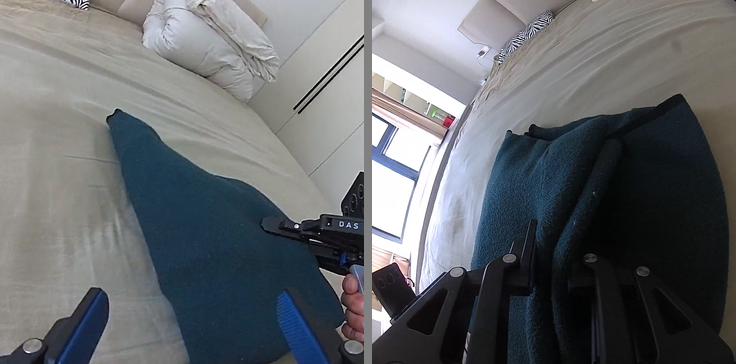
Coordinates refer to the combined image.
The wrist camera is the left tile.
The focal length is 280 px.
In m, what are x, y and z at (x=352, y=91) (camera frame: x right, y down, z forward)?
(1.263, -0.719, 1.699)

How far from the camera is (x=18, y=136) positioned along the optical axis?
9.78 inches

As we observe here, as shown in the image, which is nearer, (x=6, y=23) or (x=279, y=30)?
(x=6, y=23)

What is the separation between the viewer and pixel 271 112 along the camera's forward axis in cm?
228.2

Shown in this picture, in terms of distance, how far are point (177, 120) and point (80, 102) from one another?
0.805 ft

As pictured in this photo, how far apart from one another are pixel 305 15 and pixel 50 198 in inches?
100.74

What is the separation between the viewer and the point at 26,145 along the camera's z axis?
24.9cm

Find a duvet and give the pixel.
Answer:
(214, 32)

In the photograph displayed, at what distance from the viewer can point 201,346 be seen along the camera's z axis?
18.0cm

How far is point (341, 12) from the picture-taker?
1.821m

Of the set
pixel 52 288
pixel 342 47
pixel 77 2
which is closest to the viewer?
pixel 52 288

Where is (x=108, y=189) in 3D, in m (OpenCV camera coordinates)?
(-0.078, 0.007, 0.286)

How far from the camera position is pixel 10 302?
0.139 metres

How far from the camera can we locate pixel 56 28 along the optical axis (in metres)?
0.630

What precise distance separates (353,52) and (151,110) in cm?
205.5

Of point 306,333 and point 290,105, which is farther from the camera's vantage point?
point 290,105

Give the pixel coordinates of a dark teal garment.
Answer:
(214, 238)

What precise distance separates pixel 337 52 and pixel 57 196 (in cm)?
238.8

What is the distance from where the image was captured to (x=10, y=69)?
32.6cm
